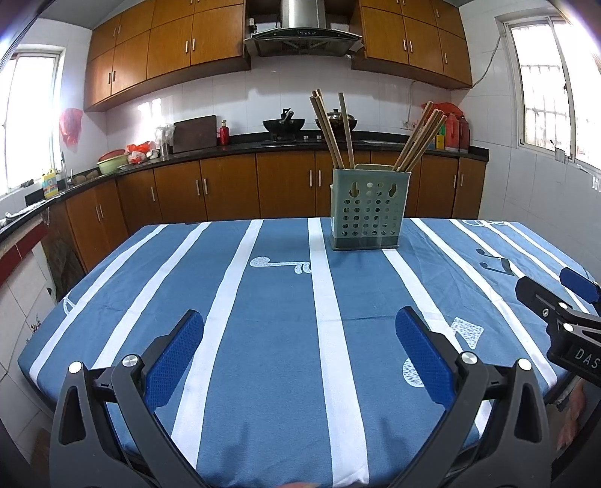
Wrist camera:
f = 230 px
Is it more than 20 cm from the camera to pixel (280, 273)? yes
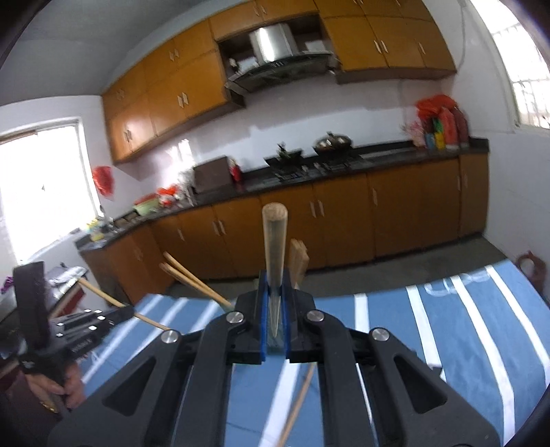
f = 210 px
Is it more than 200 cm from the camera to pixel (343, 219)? no
